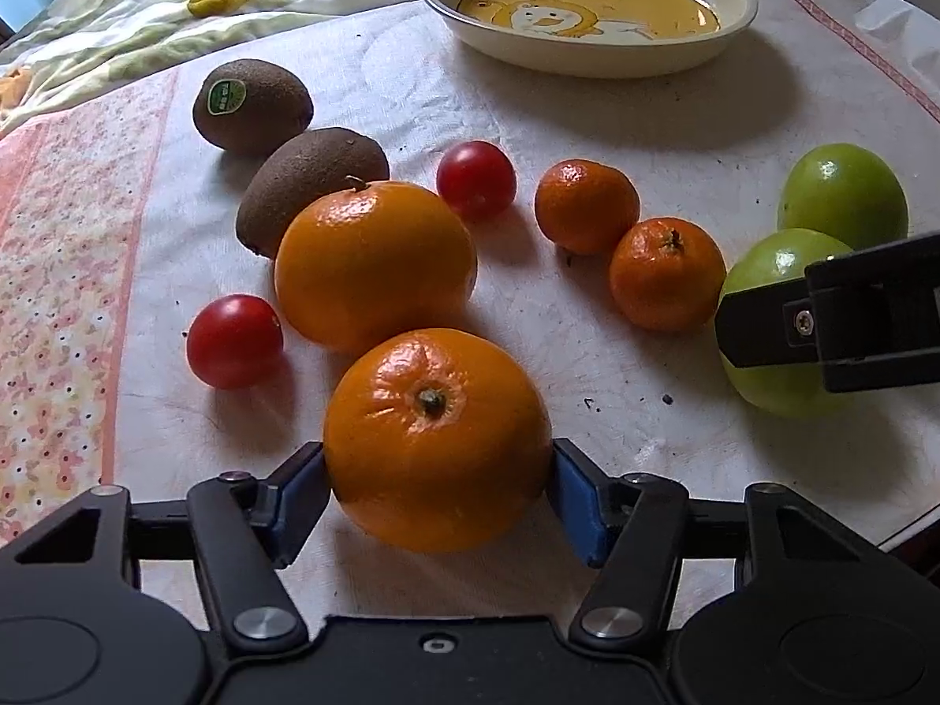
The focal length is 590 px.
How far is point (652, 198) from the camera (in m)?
0.23
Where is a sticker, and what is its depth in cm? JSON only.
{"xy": [226, 95], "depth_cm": 24.8}
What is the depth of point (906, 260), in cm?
6.6
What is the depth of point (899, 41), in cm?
28.4
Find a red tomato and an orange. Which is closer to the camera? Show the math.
Red tomato: at (235, 333), depth ≈ 18.0 cm
Orange: at (437, 429), depth ≈ 12.9 cm
Compare the depths: 12.9 < 18.0
Answer: orange
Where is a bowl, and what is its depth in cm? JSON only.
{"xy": [625, 52], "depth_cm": 24.0}
